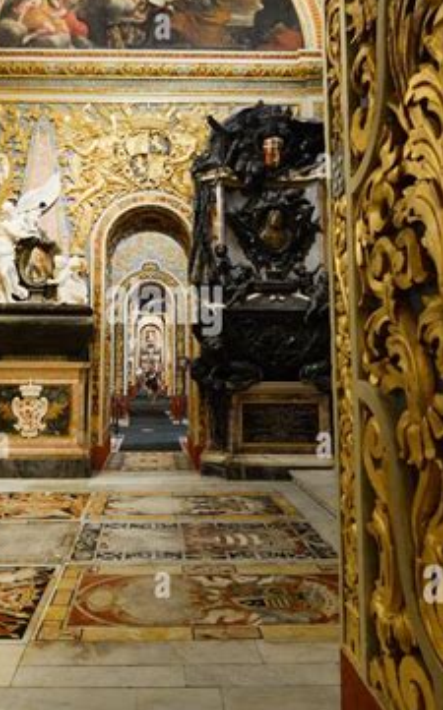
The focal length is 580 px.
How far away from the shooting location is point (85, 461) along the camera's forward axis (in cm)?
689

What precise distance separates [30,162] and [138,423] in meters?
10.5

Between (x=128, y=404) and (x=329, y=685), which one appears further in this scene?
(x=128, y=404)

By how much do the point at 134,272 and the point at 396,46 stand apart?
1907 centimetres

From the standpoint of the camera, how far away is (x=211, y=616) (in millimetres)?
2782

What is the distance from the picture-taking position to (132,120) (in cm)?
866

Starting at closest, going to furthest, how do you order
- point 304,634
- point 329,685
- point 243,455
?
point 329,685 < point 304,634 < point 243,455

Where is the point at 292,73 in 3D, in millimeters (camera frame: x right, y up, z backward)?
(998, 4191, -8778)

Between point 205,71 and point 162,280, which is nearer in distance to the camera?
point 205,71

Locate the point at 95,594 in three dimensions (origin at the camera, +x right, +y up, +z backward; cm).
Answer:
(-68, -128, -302)

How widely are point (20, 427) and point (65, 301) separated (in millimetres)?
1781

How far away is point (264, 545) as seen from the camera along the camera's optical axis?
13.3 ft

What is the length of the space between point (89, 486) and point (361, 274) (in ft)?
18.0

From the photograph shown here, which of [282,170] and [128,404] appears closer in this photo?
[282,170]

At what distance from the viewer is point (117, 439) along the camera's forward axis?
12449 mm

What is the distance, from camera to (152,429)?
15.3m

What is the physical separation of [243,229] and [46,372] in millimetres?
3244

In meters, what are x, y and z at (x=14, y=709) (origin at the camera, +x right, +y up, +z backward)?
(-0.73, -1.23, -1.94)

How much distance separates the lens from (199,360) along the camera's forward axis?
301 inches

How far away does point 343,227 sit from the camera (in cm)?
155

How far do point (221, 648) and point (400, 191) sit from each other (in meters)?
2.04

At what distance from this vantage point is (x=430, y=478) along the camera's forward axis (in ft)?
3.50

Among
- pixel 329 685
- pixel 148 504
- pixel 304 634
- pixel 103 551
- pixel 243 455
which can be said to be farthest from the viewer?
pixel 243 455
